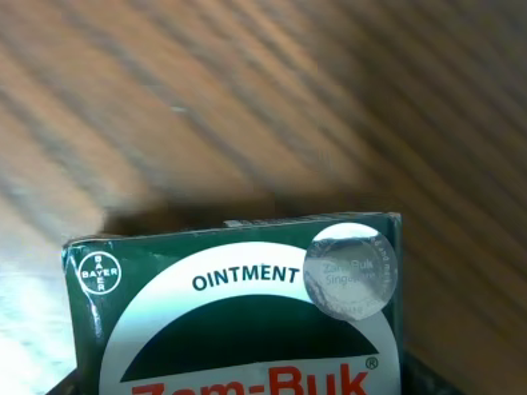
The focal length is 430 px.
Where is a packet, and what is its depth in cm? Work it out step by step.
Position in the image: (236, 318)
Edges: (76, 349), (400, 346)
Size in pixels = sqrt((400 - 76)^2 + (349 - 346)^2) = 324 px
Actual size ≈ 5.5 cm
Depth = focal length * actual size / size in pixels = 430 * 5.5 / 324 = 7.3 cm
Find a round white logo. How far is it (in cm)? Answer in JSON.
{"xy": [100, 272], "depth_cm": 7.3}
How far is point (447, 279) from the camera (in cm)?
10.7
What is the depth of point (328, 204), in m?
0.104
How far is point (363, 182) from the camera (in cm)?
10.4
